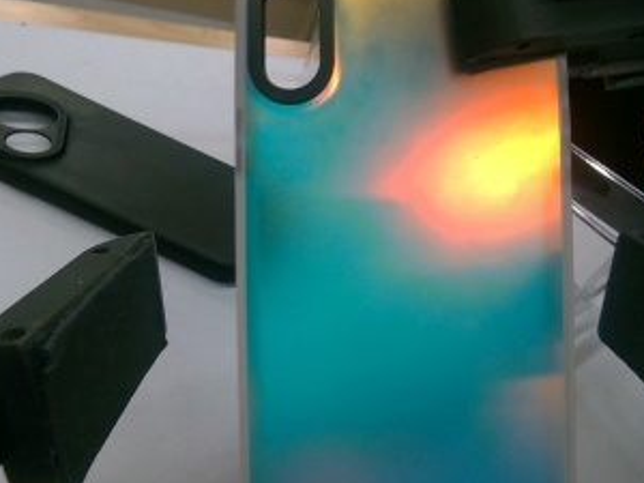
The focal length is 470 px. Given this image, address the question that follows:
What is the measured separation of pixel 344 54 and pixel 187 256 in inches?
4.99

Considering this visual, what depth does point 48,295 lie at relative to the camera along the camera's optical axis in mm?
69

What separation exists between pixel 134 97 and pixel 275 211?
23.9cm

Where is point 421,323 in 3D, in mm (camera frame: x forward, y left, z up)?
(98, -21, -17)

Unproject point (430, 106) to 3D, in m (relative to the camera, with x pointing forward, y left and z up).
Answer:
(0.099, -0.023, 0.029)

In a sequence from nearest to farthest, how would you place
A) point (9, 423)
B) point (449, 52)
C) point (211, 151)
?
point (9, 423) → point (449, 52) → point (211, 151)

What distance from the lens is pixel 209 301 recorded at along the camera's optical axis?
19.2 cm

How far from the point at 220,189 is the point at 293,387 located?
6.17 inches

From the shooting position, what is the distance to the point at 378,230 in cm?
9.8

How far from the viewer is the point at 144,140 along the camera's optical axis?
0.245 meters

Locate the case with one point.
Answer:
(402,286)

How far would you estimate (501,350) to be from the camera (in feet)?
0.324

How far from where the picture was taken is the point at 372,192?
0.099m

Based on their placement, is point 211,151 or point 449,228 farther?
point 211,151

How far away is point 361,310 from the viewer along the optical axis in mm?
98

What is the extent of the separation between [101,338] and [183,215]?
14.4 cm

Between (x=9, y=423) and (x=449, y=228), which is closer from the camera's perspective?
(x=9, y=423)

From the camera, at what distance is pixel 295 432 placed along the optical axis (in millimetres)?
98
